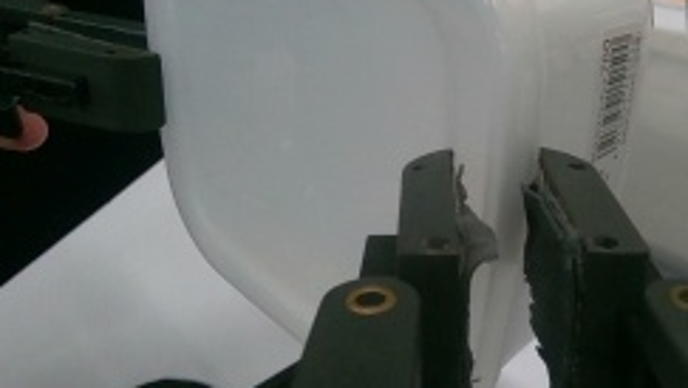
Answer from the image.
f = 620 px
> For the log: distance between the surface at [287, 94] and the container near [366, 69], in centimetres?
3.7 centimetres.
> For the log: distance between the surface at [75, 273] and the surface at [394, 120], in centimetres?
42.5 centimetres.
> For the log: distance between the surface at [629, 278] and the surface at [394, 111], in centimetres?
6.7 centimetres.
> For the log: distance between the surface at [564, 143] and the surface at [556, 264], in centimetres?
4.5 centimetres.
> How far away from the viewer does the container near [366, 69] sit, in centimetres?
13.0 centimetres.
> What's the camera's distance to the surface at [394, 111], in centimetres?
12.6 centimetres.
